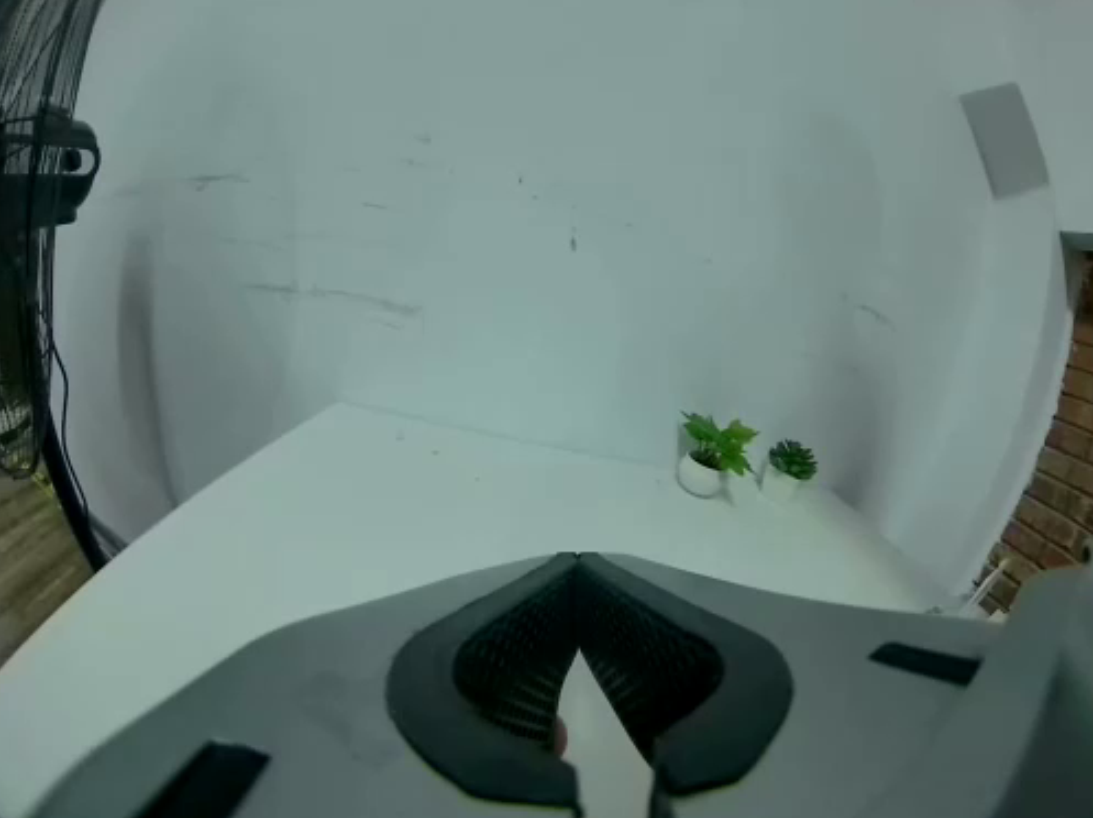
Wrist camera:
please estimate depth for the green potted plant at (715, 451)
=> 14.2 inches
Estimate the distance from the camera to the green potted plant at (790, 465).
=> 14.9 inches
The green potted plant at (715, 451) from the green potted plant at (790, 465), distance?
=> 4.8 inches
